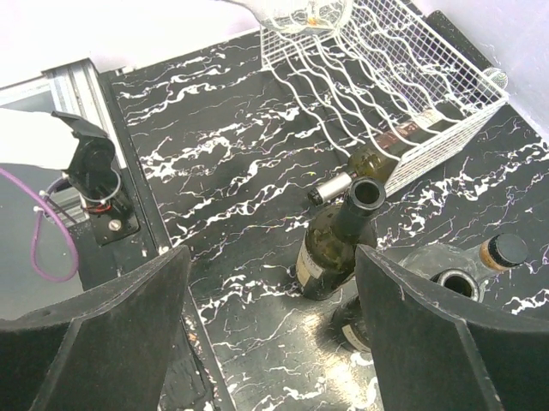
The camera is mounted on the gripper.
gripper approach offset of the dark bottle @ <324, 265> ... 4 inches.
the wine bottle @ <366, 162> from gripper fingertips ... 17 inches.
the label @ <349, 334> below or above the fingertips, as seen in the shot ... Below.
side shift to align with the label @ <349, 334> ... 4 inches right.
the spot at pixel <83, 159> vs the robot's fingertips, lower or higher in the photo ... Higher.
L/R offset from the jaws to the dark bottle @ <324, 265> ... 2 inches right.
